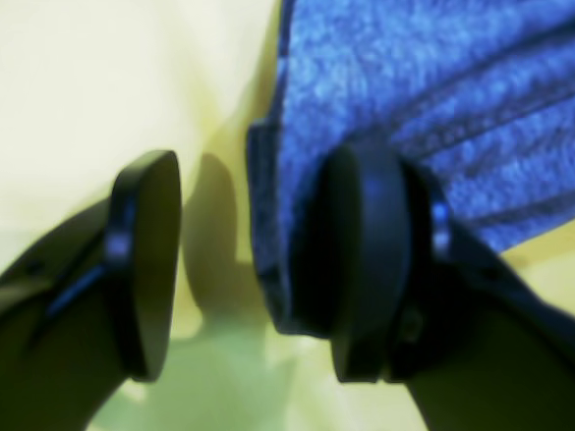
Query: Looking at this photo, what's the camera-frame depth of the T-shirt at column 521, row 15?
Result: The estimated depth of the T-shirt at column 521, row 15 from the camera is 13.9 cm.
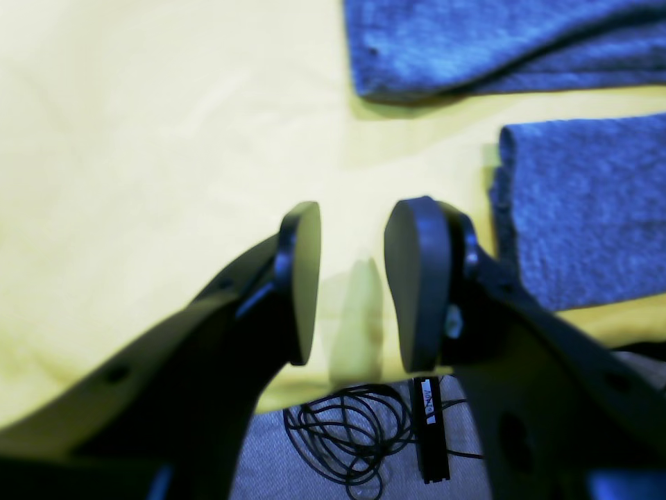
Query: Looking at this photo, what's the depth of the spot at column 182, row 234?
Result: The estimated depth of the spot at column 182, row 234 from the camera is 15.8 cm.
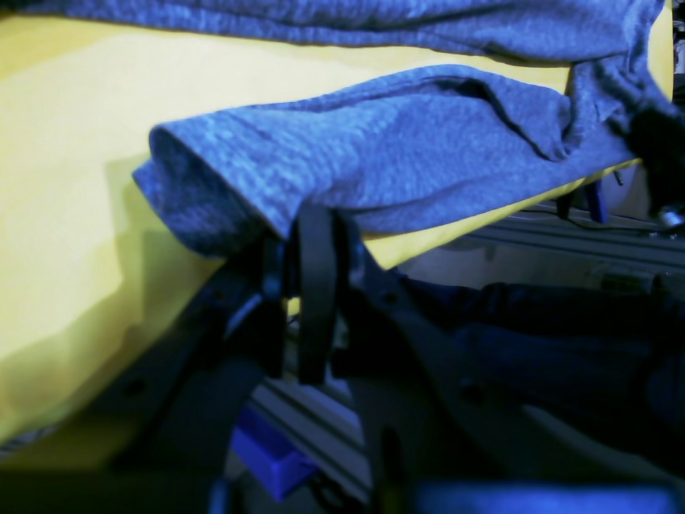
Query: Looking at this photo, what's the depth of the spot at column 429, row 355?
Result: The estimated depth of the spot at column 429, row 355 from the camera is 7.0 cm.
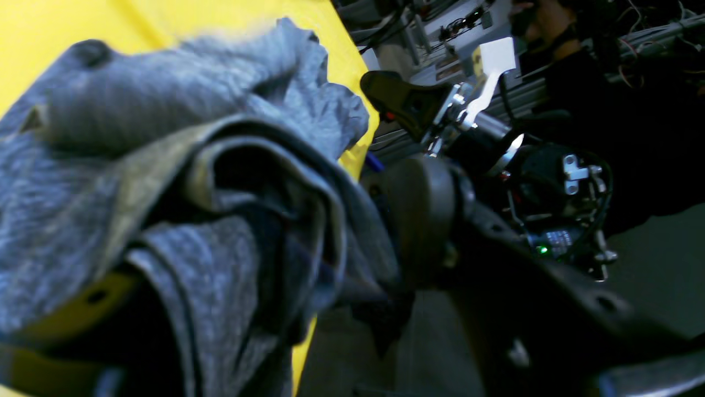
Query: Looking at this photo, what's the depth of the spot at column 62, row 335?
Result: The estimated depth of the spot at column 62, row 335 from the camera is 4.7 cm.
